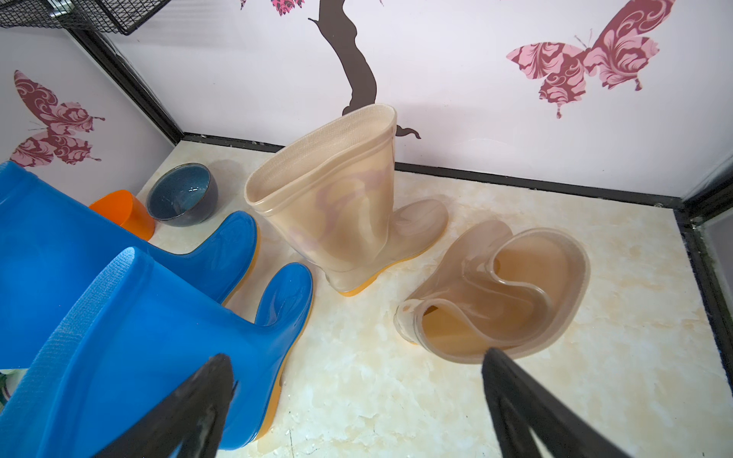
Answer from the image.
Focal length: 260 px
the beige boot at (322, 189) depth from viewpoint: 25.4 cm.
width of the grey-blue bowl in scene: 14.8 cm.
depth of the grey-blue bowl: 59.4 cm.
